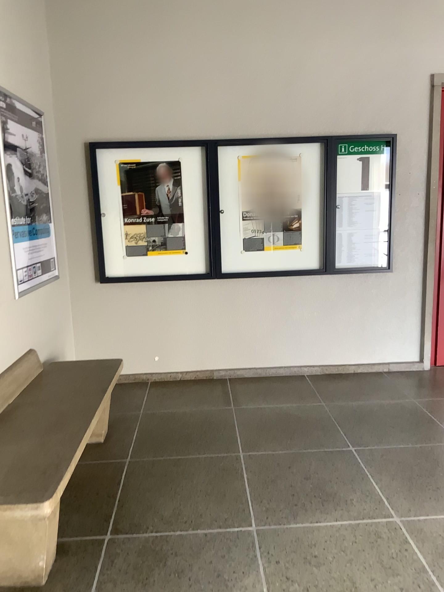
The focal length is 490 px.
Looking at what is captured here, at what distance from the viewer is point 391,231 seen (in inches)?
165

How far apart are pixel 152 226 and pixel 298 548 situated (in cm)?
270

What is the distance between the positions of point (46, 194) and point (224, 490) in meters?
2.37

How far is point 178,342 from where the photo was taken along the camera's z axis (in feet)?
14.0

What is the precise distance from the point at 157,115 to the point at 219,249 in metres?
1.18

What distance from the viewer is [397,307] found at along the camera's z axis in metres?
4.30

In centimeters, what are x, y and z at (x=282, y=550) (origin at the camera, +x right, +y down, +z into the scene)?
(26, 111, 214)

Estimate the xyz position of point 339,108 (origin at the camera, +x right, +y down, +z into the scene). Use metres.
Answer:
(0.94, -1.50, 3.99)

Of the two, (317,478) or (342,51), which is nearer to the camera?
(317,478)

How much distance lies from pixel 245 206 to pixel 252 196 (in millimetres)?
94

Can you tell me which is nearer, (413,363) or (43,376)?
(43,376)

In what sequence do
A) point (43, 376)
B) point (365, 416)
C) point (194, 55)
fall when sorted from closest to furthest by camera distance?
point (43, 376), point (365, 416), point (194, 55)

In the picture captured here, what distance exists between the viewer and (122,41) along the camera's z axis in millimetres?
3816

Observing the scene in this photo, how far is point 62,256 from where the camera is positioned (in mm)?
3900

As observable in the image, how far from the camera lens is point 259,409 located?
11.8 ft

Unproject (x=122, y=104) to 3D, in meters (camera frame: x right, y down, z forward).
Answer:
(-0.79, -1.50, 3.90)

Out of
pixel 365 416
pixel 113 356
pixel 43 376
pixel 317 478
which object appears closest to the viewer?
pixel 317 478

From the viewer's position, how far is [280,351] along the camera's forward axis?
14.2 ft

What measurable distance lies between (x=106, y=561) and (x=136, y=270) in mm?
2439

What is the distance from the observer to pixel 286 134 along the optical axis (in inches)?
158

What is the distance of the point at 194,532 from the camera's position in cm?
228

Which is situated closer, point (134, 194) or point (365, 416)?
point (365, 416)

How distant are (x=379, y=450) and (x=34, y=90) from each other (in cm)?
332
